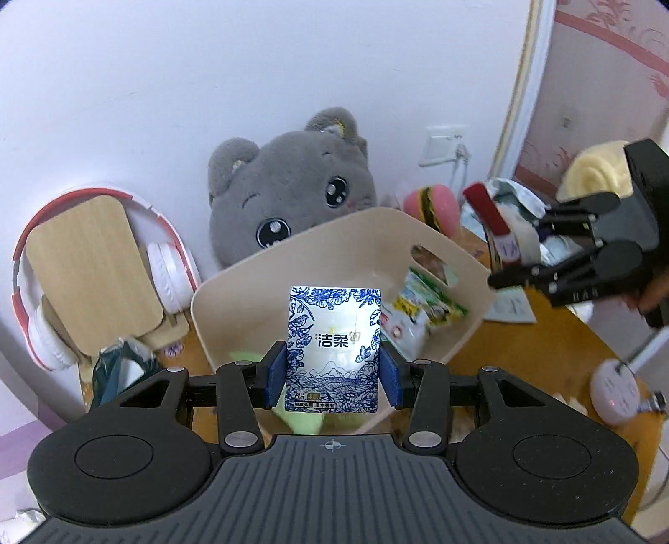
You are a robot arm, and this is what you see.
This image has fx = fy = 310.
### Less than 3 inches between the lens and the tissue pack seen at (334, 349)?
no

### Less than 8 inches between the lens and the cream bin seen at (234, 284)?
no

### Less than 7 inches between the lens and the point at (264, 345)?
no

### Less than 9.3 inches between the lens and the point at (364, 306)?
yes

